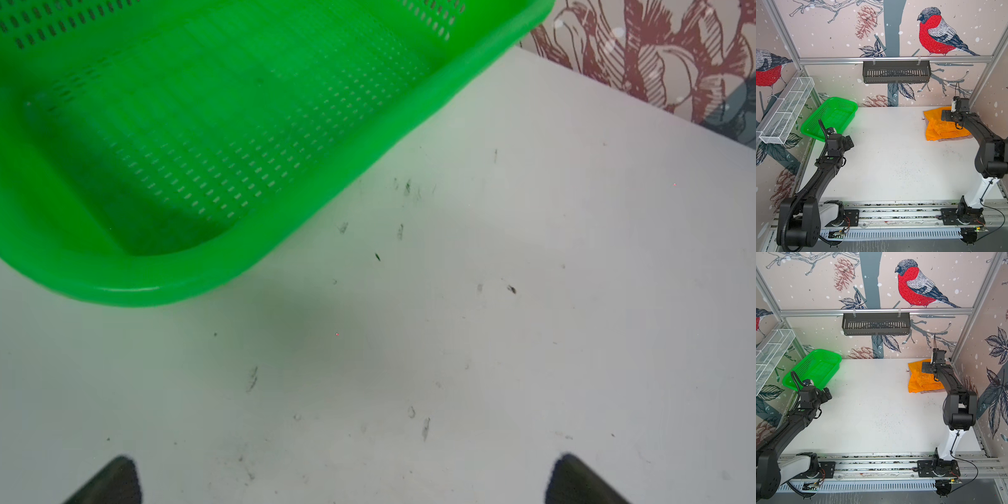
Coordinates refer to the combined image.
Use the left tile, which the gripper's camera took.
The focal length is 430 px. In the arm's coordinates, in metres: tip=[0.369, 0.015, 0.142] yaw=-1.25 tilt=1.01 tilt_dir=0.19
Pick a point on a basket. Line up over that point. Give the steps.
Basket: pixel (145, 291)
Going straight down, the gripper lands at: (279, 491)
Error right in the image ≈ -0.058 m
Error up in the image ≈ 0.054 m
Image right, in the arm's axes = (cos(yaw), sin(yaw)) = (cos(-1.25), sin(-1.25)) = (0.315, -0.949)
Image up, in the arm's axes = (-sin(yaw), cos(yaw)) = (0.949, 0.315)
Move = error right × image right + error up × image up = -0.058 × (0.315, -0.949) + 0.054 × (0.949, 0.315) = (0.033, 0.072) m
Goal = tip + move = (0.369, 0.015) + (0.033, 0.072) = (0.402, 0.087) m
Distance to move = √(0.033² + 0.072²) = 0.079 m
Already lined up (within 0.02 m)? 0.079 ≥ 0.02, so no
